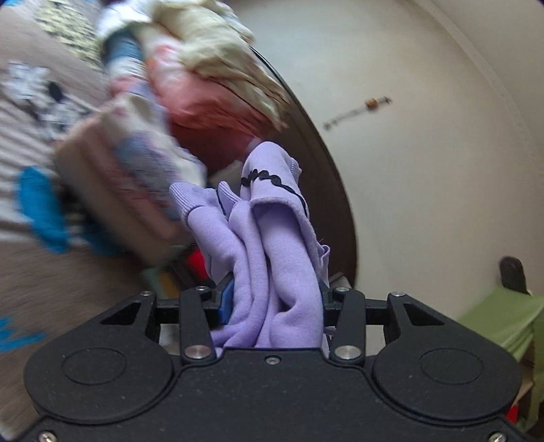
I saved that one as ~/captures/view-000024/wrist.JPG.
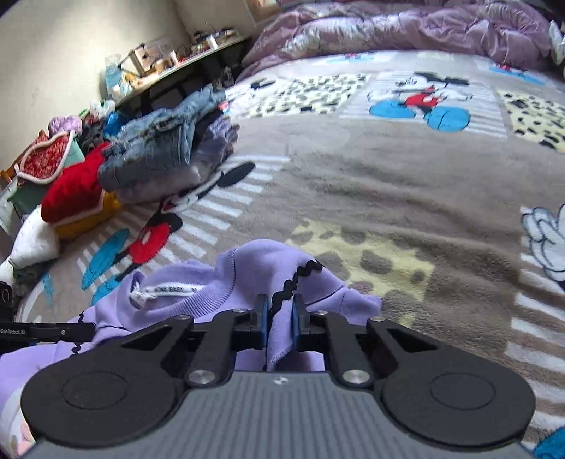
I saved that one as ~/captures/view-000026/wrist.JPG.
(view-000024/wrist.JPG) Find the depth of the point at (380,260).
Approx. 1.073 metres
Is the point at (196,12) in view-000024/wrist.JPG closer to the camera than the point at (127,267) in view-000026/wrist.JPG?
No
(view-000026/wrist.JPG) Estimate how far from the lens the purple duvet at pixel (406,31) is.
Approx. 0.704 metres
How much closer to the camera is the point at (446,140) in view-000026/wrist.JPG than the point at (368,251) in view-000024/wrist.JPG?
0.785 metres
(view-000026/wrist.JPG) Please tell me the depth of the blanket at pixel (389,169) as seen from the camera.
Approx. 0.285 metres
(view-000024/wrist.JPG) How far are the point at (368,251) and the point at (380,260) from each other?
Approx. 0.077 metres
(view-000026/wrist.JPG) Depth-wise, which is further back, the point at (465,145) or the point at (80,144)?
The point at (80,144)
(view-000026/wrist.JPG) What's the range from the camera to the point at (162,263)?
Approx. 0.303 metres
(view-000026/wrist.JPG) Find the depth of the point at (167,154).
Approx. 0.344 metres
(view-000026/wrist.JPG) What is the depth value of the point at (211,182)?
Approx. 0.400 metres
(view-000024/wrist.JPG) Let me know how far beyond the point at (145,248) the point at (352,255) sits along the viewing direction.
Approx. 0.701 metres
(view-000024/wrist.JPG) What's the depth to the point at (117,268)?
Approx. 0.327 metres
